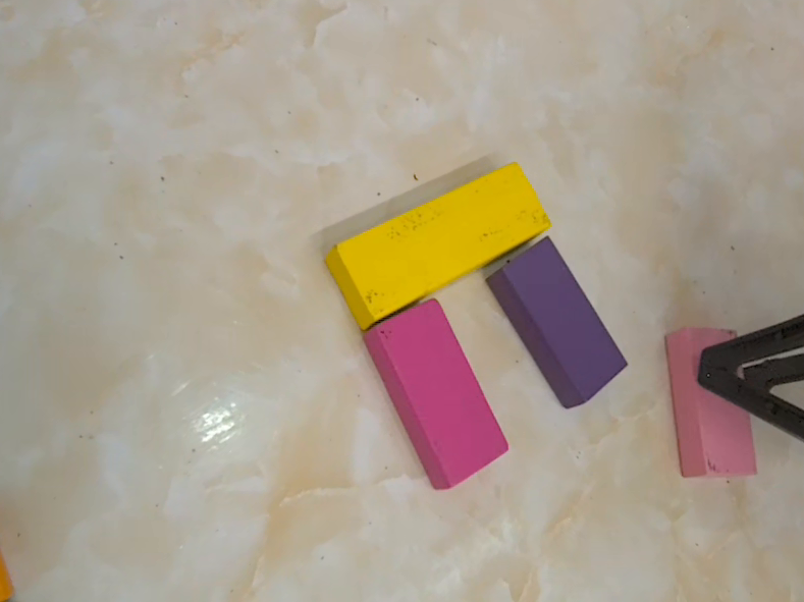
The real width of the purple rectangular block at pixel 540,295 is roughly 3.2 centimeters.
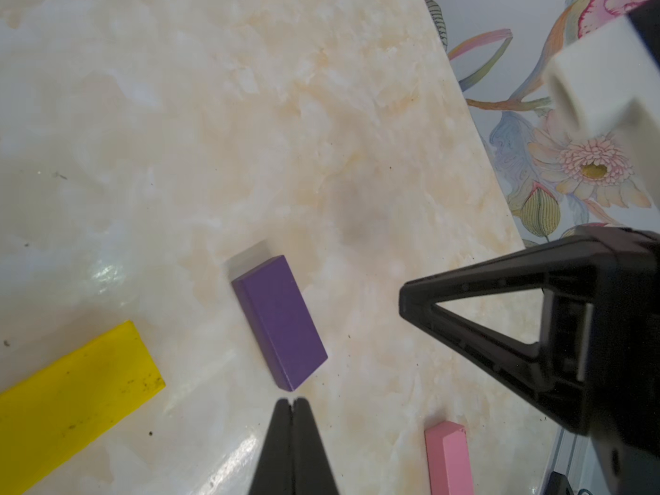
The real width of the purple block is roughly 3.1 centimeters.
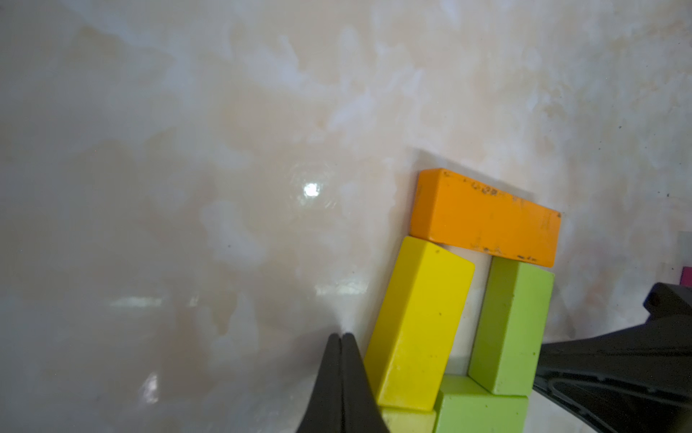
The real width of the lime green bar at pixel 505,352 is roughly 3.2 centimeters.
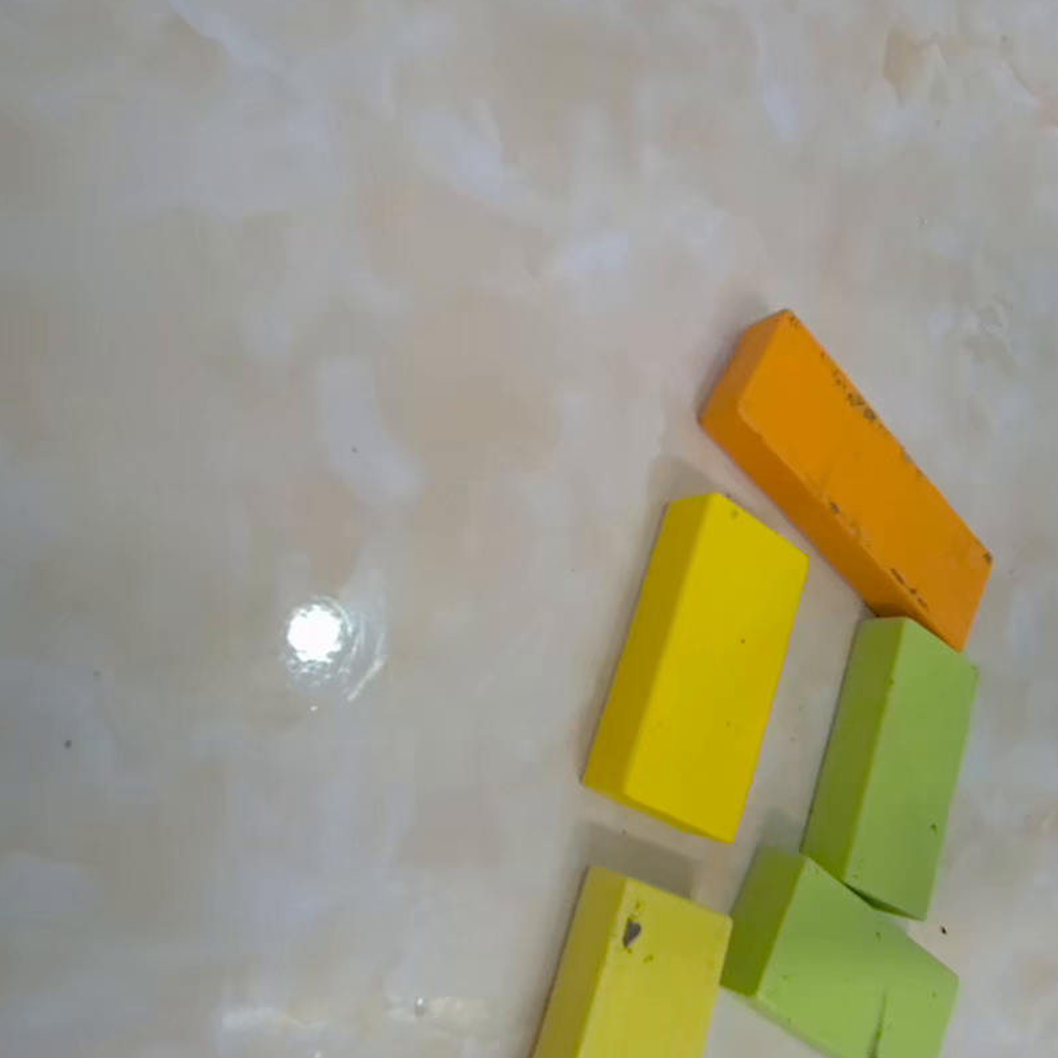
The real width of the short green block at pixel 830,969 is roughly 3.1 centimeters.
